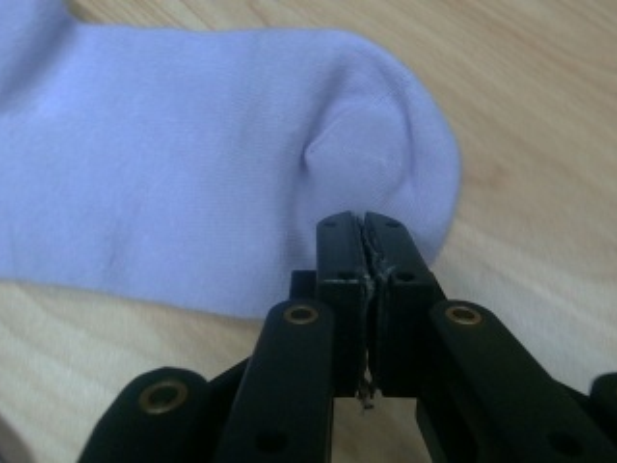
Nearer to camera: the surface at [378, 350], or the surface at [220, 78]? the surface at [378, 350]
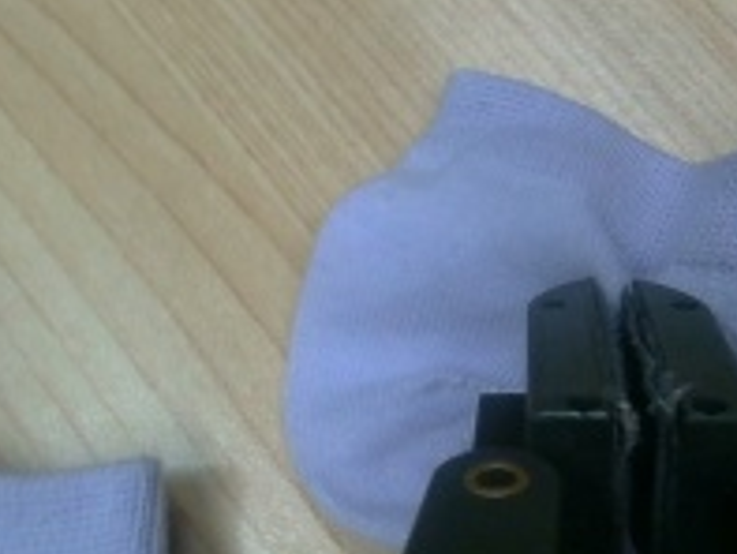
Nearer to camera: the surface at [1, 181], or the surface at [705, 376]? the surface at [705, 376]
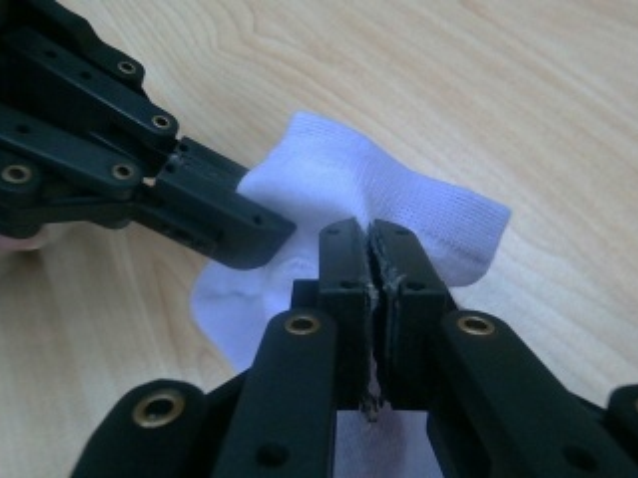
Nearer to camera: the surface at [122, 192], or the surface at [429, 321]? the surface at [429, 321]
